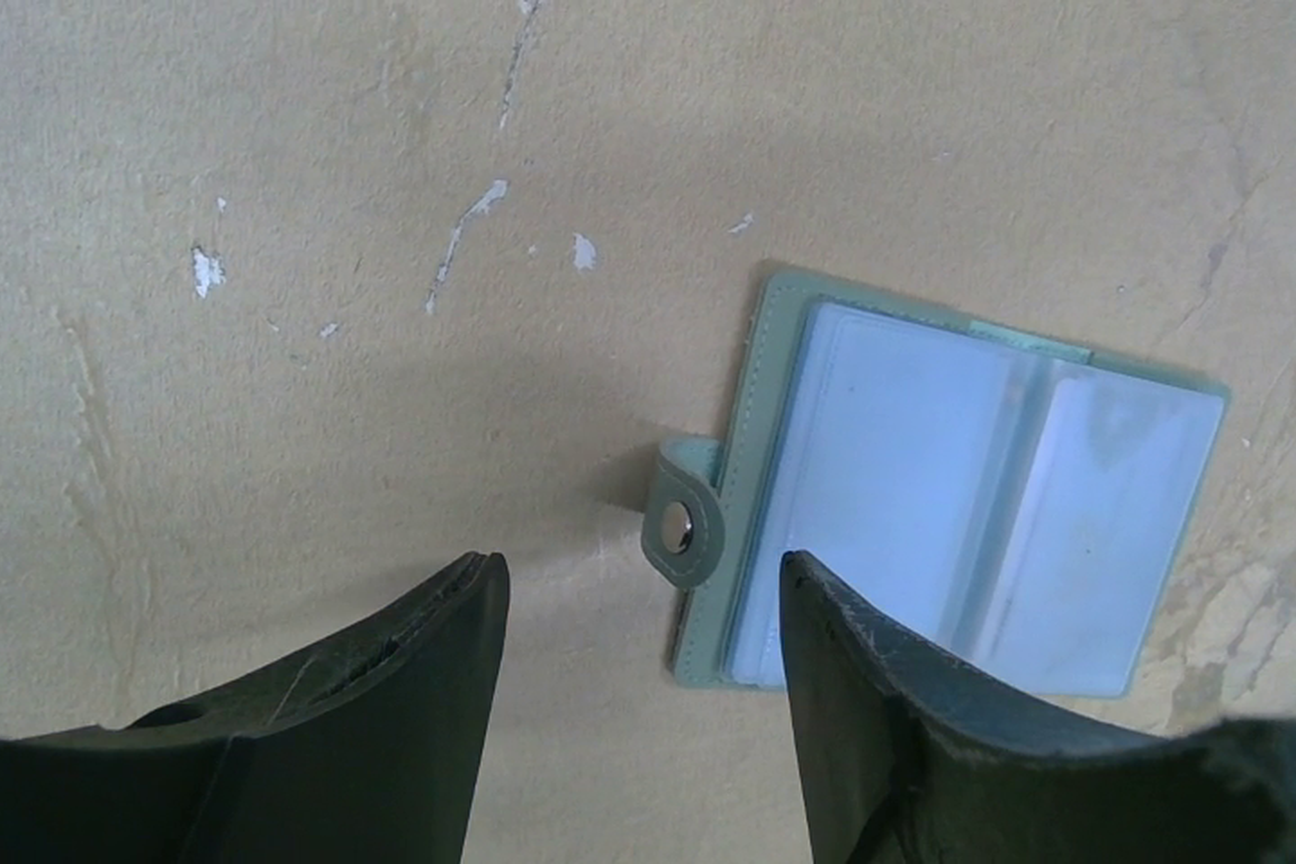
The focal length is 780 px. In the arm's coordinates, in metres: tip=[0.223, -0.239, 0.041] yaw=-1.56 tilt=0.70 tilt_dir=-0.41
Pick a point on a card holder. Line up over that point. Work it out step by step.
Card holder: pixel (915, 488)
Spot straight below the gripper: (599, 521)
Error right in the image ≈ 0.079 m
Error up in the image ≈ 0.003 m
Image right, in the arm's axes = (cos(yaw), sin(yaw)) = (cos(-1.56), sin(-1.56)) = (0.011, -1.000)
Image up, in the arm's axes = (-sin(yaw), cos(yaw)) = (1.000, 0.011)
Move = error right · image right + error up · image up = 0.079 · (0.011, -1.000) + 0.003 · (1.000, 0.011) = (0.004, -0.079) m
New position = tip + move = (0.223, -0.239) + (0.004, -0.079) = (0.227, -0.318) m
Length of the move = √(0.004² + (-0.079)²) = 0.079 m
Already lined up (within 0.02 m)? 0.079 ≥ 0.02, so no
